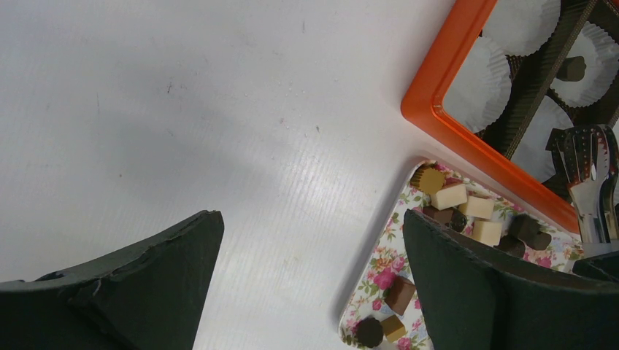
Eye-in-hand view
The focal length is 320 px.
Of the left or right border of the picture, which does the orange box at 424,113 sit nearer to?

right

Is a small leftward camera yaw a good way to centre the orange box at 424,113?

no

